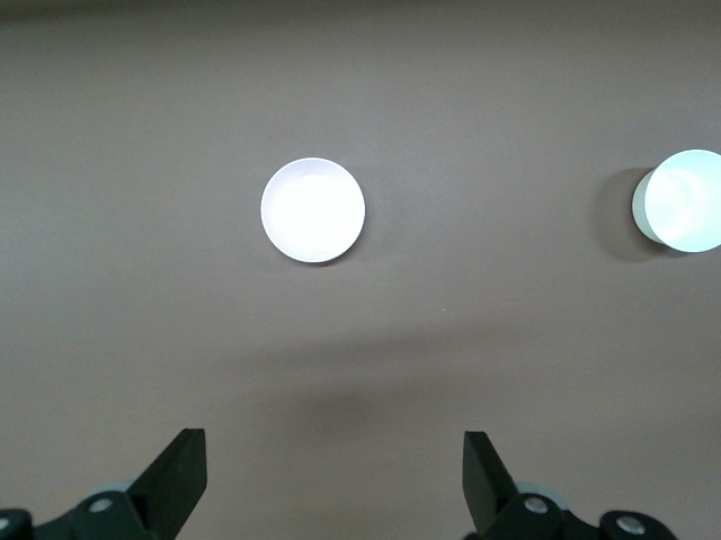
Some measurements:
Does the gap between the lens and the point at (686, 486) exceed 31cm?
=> yes
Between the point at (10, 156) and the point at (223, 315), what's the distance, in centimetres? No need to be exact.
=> They're about 32cm apart.
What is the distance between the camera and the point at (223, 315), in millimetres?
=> 548mm.
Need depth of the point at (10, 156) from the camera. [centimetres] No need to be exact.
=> Around 53cm.
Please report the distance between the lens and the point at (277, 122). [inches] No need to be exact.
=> About 21in.
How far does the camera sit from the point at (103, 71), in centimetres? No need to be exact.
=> Somewhere near 53cm.
